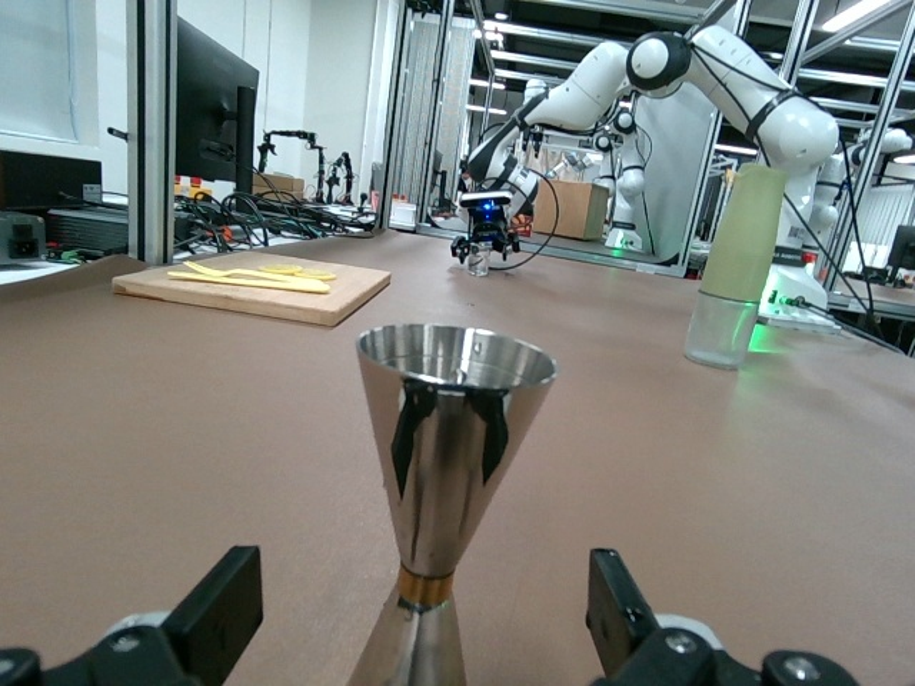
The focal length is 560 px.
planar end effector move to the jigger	right by 0.9 cm, up by 5.8 cm
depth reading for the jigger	10.8 cm
